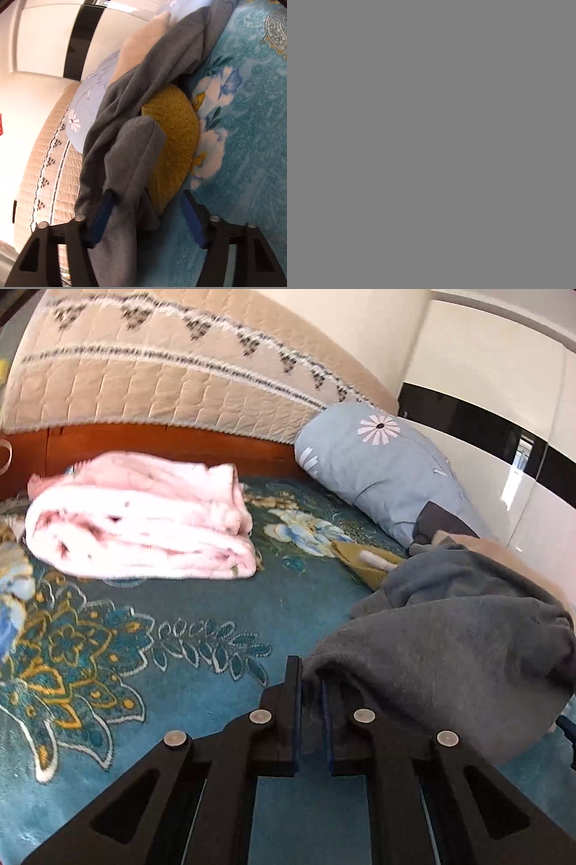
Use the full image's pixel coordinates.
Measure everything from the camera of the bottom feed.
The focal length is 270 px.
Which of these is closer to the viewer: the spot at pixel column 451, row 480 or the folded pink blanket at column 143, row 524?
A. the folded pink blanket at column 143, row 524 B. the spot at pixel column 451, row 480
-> A
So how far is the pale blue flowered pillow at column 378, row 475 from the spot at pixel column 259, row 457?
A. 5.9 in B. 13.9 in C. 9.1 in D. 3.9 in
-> B
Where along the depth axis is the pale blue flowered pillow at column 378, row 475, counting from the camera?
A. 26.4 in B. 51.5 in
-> A
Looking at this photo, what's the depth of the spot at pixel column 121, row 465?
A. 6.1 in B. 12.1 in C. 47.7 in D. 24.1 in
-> B
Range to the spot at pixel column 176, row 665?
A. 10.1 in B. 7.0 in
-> B
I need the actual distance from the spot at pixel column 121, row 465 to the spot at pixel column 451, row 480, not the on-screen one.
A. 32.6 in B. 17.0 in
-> A
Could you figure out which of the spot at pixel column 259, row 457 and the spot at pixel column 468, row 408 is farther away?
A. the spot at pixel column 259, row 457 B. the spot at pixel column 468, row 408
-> B
